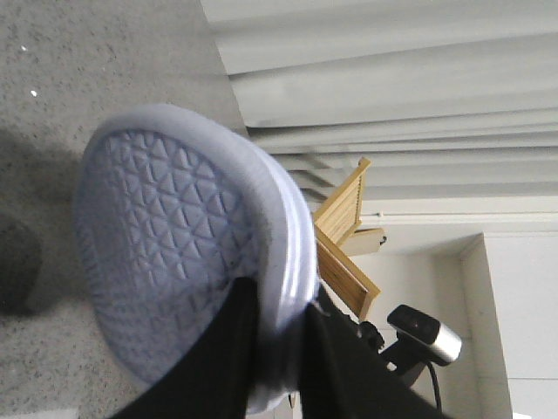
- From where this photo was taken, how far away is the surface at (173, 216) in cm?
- Estimated at 14.3 cm.
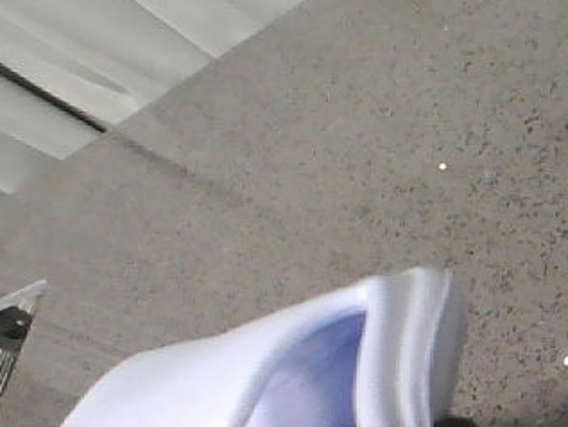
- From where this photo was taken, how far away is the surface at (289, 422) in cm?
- Estimated at 16.2 cm.
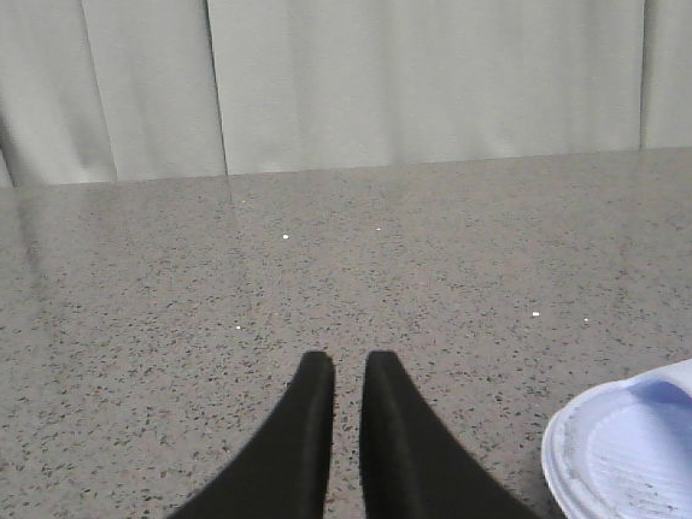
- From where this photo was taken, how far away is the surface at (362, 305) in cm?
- Estimated at 35.0 cm.
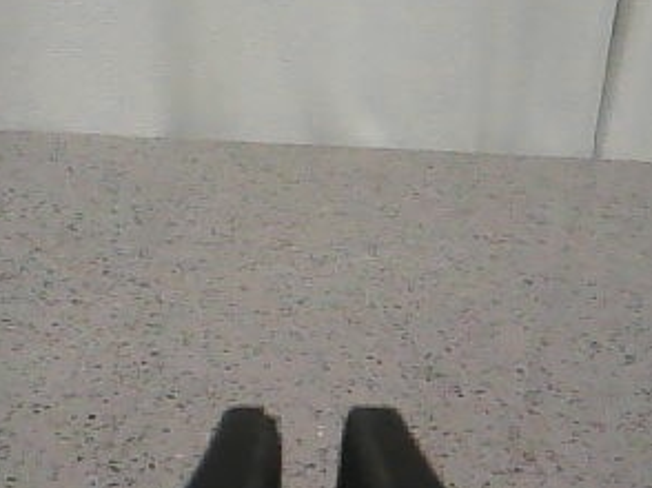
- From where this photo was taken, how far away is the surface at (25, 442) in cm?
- Estimated at 36.8 cm.
